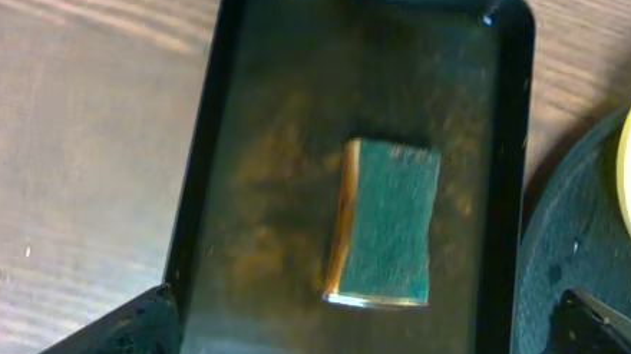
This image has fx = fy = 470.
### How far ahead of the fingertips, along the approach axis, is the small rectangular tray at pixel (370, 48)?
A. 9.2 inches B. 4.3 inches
A

